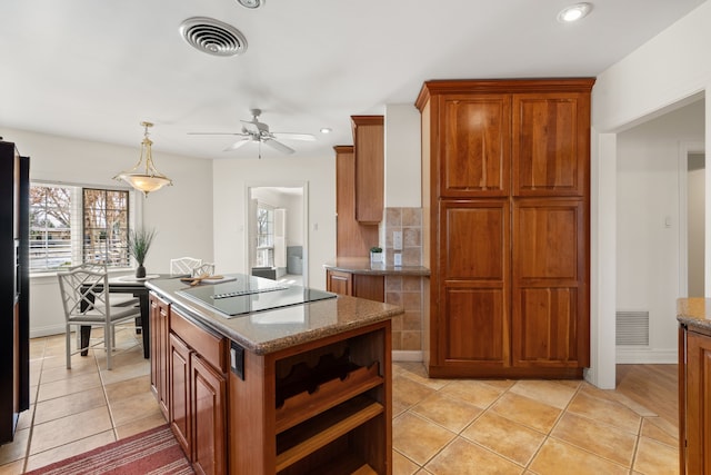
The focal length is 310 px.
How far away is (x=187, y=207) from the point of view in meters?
5.07

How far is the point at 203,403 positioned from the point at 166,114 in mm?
3106

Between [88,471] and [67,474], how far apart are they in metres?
0.09

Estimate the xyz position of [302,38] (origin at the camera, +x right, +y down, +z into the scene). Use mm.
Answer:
(-343, -1293, 2043)

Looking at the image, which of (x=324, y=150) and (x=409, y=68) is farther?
(x=324, y=150)

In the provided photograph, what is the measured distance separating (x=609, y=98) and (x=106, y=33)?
355 cm

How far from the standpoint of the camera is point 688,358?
1198 millimetres

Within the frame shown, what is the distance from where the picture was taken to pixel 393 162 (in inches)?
120

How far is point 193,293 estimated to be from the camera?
5.62 ft

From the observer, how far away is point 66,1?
5.57 feet

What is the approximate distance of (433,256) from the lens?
104 inches

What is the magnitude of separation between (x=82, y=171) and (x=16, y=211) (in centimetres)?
288

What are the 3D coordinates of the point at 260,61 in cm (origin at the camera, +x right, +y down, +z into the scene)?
(-70, -130, 233)

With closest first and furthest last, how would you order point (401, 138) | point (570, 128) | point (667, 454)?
point (667, 454)
point (570, 128)
point (401, 138)

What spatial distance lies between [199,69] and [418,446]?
3.02 m

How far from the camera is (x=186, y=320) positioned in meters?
1.53

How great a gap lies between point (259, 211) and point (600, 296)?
6694 mm

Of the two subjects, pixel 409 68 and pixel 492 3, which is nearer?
pixel 492 3

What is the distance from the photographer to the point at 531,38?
205cm

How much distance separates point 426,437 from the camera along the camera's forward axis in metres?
1.90

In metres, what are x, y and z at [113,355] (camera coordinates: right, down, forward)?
(-2.47, 1.20, 3.21)

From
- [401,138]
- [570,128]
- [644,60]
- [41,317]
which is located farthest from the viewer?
[41,317]

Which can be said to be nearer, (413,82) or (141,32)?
(141,32)
